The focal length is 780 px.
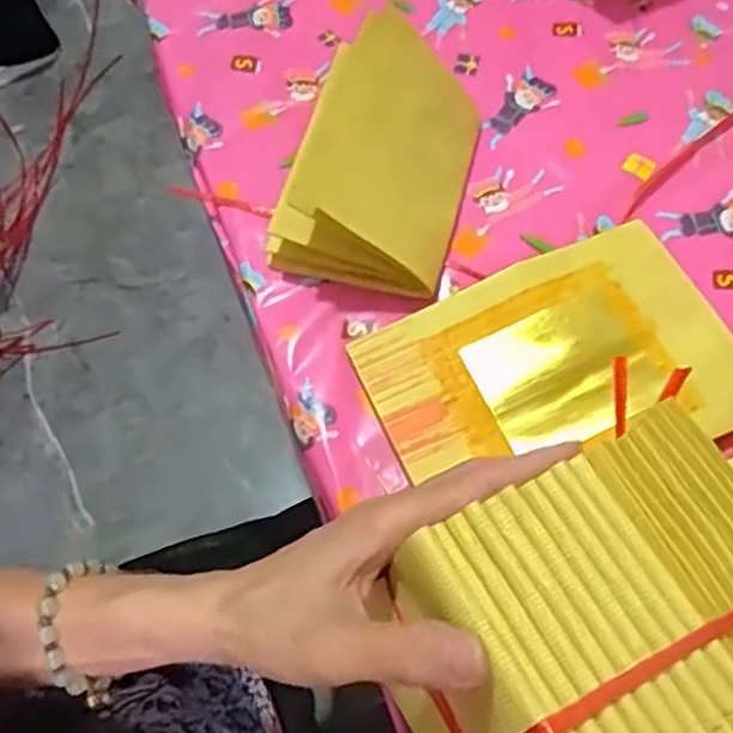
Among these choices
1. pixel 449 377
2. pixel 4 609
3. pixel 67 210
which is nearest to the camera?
pixel 4 609

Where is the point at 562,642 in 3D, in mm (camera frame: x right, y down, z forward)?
(65, 92, 255)

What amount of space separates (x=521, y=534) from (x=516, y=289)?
26.4 cm

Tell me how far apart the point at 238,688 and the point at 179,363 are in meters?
0.838

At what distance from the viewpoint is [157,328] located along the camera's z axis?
54.53 inches

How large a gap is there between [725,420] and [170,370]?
1.039m

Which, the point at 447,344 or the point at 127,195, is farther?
the point at 127,195

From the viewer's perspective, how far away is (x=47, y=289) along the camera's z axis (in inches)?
55.41

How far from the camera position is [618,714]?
0.805 feet

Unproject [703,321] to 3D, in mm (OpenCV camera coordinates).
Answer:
(225, -30, 512)

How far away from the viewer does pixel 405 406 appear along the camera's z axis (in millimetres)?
491

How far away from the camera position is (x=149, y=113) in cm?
151.4

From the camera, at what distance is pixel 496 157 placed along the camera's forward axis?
0.577m

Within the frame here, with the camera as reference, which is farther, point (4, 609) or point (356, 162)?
point (356, 162)

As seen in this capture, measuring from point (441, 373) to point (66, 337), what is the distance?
1.055m

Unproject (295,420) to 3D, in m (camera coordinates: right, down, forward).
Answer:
(-0.046, 0.036, 0.502)

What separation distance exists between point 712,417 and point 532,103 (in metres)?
0.278

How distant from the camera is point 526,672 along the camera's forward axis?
24.8 cm

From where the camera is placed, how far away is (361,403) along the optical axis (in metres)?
0.503

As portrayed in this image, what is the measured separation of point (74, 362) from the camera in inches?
53.77

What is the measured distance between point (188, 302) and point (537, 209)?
0.947 meters

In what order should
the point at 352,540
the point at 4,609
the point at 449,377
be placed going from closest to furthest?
the point at 352,540
the point at 4,609
the point at 449,377

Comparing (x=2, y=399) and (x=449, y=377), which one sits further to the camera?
(x=2, y=399)
